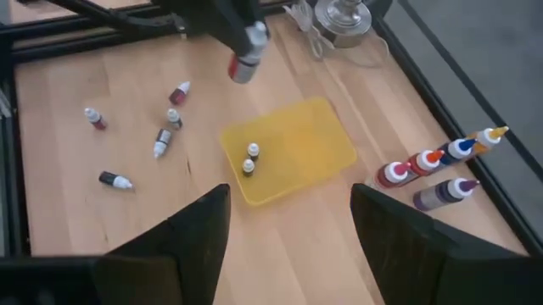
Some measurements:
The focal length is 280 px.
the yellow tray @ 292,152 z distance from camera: 19.0 inches
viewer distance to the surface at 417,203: 18.5 inches
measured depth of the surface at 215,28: 6.9 inches
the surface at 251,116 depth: 19.8 inches
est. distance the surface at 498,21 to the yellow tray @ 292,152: 103.6 inches
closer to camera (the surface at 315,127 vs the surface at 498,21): the surface at 315,127
